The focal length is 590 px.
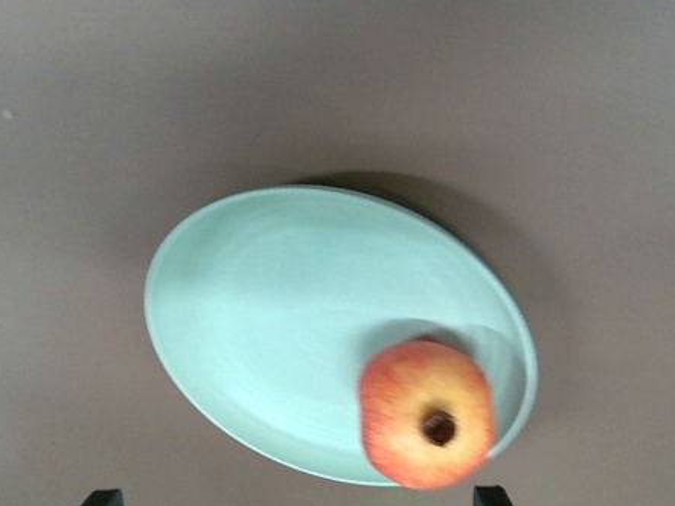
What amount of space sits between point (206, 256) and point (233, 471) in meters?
0.233

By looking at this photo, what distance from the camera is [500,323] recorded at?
0.300 m

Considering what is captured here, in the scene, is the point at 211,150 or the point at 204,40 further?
the point at 211,150

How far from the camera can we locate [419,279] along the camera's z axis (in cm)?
31.1

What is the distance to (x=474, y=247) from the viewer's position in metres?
0.299

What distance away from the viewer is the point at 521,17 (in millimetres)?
236

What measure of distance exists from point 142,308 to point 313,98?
7.95 inches

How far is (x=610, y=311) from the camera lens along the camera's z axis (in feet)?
0.976

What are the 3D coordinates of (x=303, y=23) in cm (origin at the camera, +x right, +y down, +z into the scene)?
(-1.5, -10.0, 26.1)

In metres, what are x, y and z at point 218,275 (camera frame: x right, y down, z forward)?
(-0.070, 0.013, 0.346)

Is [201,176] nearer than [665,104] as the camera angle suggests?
No

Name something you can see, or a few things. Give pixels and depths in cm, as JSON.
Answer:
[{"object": "fruit", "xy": [425, 416], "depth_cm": 28.2}, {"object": "green plate", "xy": [290, 311], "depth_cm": 35.0}]

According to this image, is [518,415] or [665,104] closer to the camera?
[665,104]

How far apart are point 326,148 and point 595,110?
12.1 centimetres

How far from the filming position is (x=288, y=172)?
305 millimetres

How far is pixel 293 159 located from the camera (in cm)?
30.0

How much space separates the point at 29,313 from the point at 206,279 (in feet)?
0.591

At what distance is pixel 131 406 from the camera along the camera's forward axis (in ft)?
1.542
